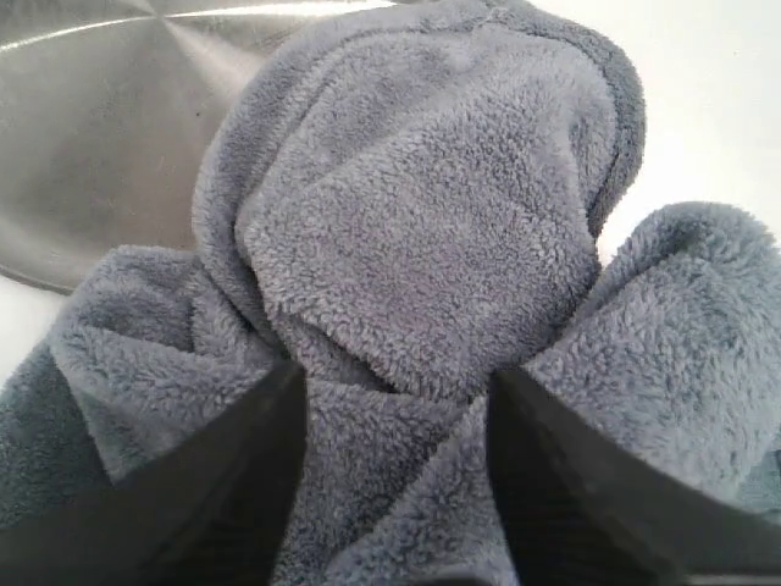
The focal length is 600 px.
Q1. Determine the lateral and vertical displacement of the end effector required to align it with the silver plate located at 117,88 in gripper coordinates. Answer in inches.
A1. left by 4.7, then up by 2.1

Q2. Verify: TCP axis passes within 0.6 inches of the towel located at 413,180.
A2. Nope

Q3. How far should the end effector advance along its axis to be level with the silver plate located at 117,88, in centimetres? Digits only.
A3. 18.0

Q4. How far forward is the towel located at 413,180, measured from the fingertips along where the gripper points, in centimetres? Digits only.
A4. 8.0

